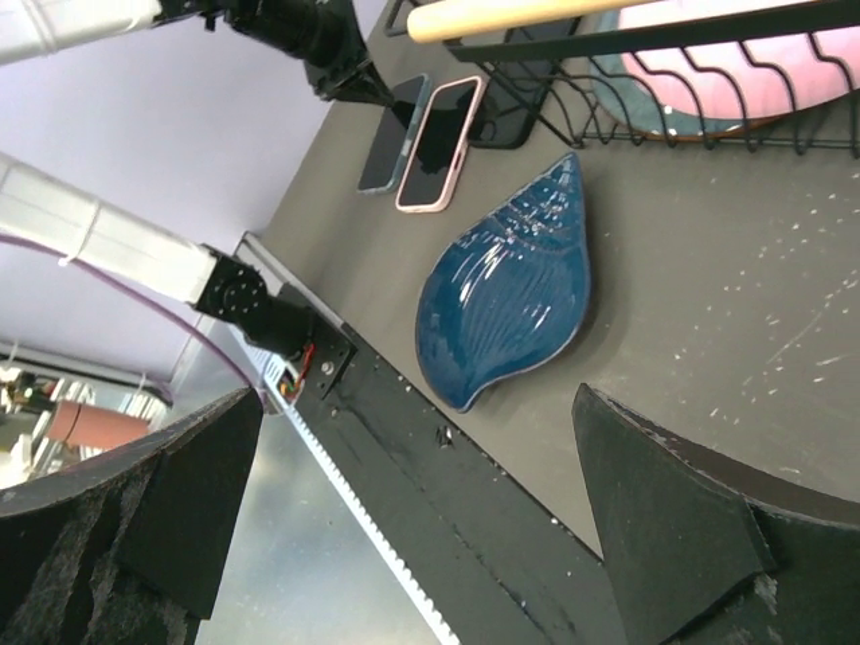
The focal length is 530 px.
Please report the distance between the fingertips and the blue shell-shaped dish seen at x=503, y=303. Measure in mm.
about 281 mm
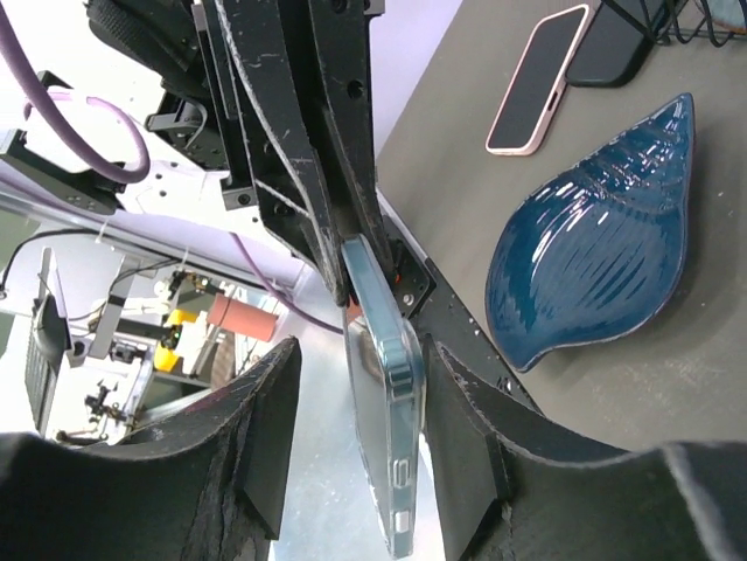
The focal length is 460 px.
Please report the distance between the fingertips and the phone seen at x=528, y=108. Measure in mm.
about 402 mm
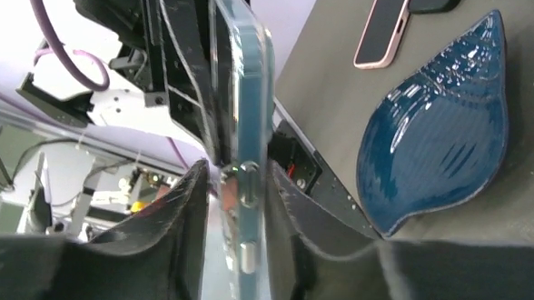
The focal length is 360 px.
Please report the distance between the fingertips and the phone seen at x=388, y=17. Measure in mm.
about 409 mm
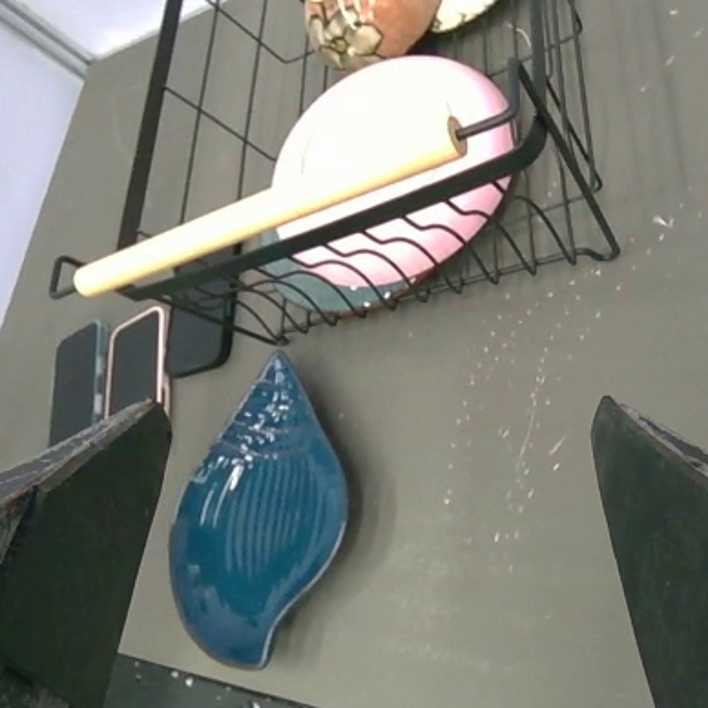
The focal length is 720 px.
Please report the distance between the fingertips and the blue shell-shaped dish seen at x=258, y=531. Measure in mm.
about 389 mm
